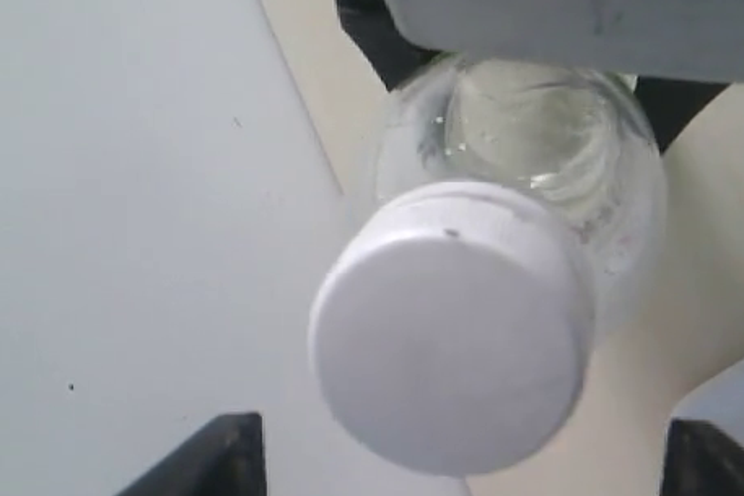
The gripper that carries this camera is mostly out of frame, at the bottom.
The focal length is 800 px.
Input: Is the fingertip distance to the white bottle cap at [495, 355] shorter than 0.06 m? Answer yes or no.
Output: yes
